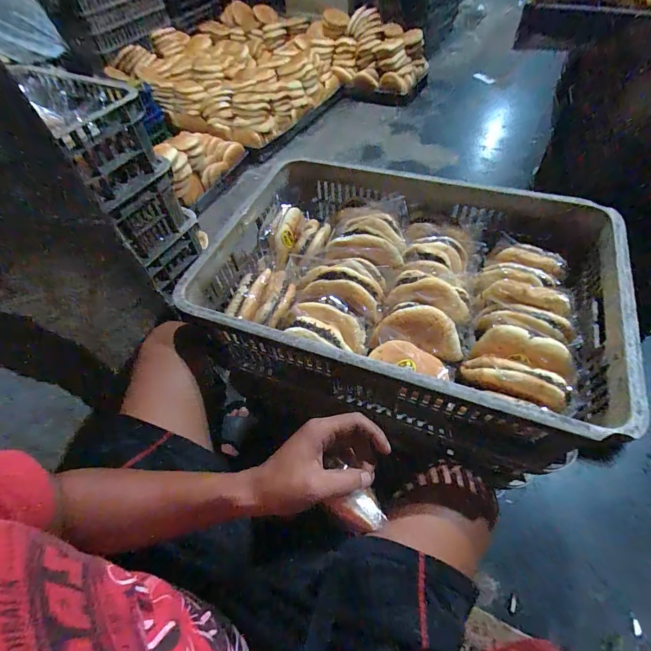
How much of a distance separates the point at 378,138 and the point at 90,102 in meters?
1.530

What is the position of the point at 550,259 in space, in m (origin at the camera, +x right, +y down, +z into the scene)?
(0.381, -0.111, 0.581)

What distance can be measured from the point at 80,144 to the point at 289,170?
15.21 inches

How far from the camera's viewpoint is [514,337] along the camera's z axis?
0.502m

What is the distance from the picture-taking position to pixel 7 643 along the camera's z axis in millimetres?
176

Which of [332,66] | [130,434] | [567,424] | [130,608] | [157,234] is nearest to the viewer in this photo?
[130,608]

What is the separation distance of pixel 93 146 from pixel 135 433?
0.541 metres

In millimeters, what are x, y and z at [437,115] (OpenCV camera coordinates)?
(665, -1243, 2053)

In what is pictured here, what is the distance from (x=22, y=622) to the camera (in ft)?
0.624

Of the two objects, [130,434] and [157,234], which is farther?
[157,234]

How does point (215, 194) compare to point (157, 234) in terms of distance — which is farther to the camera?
point (215, 194)

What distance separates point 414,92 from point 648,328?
5.666 feet

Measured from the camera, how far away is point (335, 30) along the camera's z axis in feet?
5.948

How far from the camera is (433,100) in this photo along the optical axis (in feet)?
6.728

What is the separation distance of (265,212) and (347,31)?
64.18 inches

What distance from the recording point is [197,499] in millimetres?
329

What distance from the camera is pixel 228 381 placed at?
632 mm

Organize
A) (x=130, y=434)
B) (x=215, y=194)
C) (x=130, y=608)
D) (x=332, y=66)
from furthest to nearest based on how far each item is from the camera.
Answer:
(x=332, y=66), (x=215, y=194), (x=130, y=434), (x=130, y=608)

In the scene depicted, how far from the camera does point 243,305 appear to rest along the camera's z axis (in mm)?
562

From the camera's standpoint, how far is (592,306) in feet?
1.698

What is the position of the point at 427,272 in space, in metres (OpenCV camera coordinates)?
(0.171, -0.089, 0.577)

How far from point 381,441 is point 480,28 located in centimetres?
220.4
